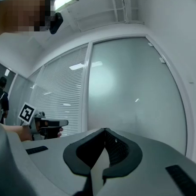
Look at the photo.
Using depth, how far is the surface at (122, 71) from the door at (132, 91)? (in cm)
Just about 21.5 cm.
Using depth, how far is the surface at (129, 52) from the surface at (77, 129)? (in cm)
Just about 94.6 cm.
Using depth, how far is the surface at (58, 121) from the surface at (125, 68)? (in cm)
Just about 64.7 cm.
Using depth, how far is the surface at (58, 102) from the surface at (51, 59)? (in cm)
Just about 108.1 cm.
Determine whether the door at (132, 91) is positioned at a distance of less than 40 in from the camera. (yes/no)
Yes
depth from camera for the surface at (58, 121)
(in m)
The camera is 0.230 m from the surface at (58, 121).
